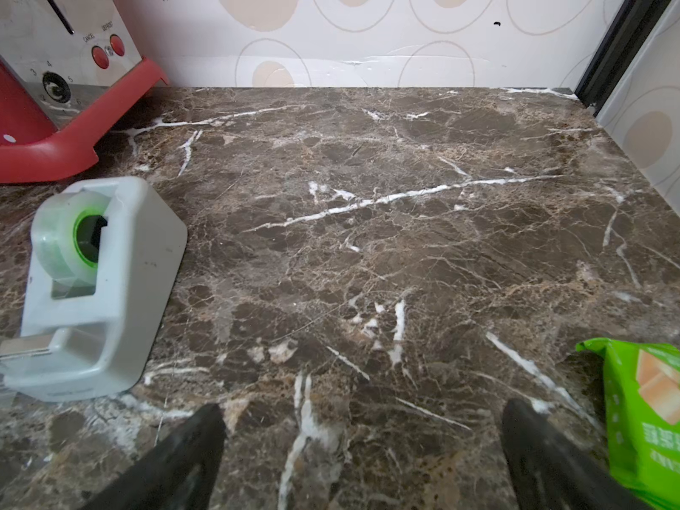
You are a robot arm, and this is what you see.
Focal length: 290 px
the tape at (67, 222) left-right offset from the gripper axis = Left: 15.3 centimeters
fingertip advance needed to reach the tape at (67, 222) = 7.4 centimeters
up/down move to align with the tape at (67, 222) (tool frame) = Up: 3.6 centimeters
